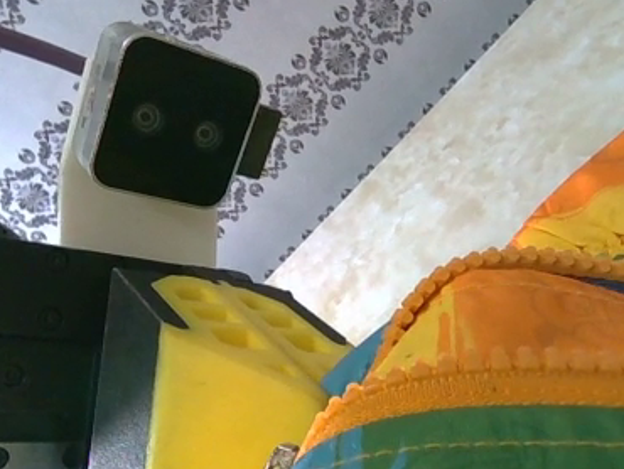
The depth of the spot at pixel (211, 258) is twenty centimetres.
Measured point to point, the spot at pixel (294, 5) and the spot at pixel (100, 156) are fifty centimetres apart.
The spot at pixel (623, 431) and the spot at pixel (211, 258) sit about fifteen centimetres from each other.
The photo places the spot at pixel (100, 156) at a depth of seventeen centimetres.
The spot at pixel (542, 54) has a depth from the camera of fifty-three centimetres.
